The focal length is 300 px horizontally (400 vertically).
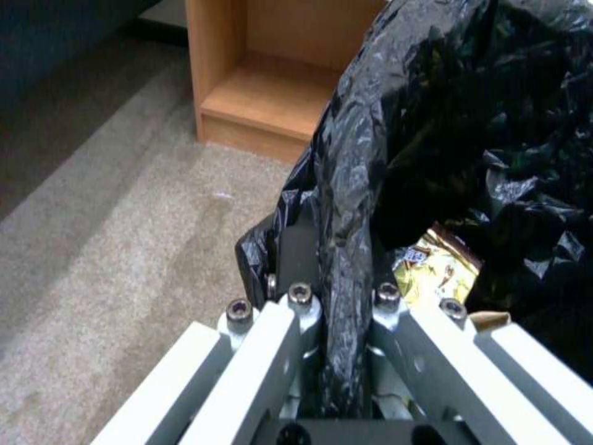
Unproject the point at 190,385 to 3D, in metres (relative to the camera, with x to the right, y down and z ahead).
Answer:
(-0.025, 0.029, 0.071)

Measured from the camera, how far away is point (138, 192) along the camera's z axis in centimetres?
57.1

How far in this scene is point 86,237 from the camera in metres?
0.498

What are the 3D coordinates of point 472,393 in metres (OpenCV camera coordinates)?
(0.038, 0.027, 0.063)

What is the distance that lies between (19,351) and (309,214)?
1.492ft

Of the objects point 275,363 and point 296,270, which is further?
point 296,270

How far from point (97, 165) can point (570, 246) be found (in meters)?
0.717

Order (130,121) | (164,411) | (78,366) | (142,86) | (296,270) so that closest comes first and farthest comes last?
(164,411), (296,270), (78,366), (130,121), (142,86)

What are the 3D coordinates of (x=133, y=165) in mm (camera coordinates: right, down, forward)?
(-334, -86, 614)

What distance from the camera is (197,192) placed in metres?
0.589

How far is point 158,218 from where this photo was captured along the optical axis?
0.540 metres

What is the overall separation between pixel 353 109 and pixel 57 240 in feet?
1.830

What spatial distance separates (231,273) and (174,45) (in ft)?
2.490

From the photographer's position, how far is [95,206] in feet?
1.772

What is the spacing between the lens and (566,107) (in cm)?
16.0

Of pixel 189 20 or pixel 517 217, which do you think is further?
pixel 189 20

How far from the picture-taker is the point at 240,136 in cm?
66.8

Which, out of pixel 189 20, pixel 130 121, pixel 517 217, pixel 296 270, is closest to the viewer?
pixel 296 270

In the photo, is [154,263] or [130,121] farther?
[130,121]

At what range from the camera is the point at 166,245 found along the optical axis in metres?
0.507

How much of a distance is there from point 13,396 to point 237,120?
48.0 centimetres

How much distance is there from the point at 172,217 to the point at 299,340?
506mm

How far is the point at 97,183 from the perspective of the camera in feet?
1.883
